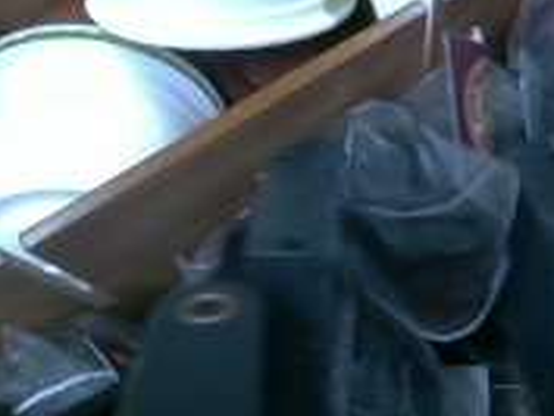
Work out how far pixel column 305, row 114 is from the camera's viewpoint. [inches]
~3.9 inches.
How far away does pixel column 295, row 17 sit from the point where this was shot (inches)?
~4.6 inches.
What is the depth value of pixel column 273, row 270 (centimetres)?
~7.2 centimetres.
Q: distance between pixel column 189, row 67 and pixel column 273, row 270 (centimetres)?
~7.1 centimetres.
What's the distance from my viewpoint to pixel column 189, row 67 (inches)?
~5.2 inches.
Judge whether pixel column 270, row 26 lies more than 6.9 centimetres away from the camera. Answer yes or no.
Yes.
